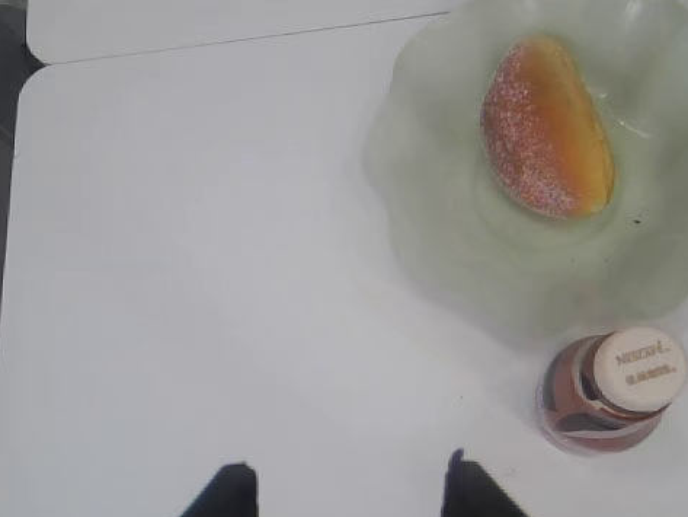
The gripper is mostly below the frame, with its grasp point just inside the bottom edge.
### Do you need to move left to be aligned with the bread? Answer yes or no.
No.

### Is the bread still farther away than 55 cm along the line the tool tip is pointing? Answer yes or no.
No.

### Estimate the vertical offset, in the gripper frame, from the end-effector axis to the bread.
2.3 cm up.

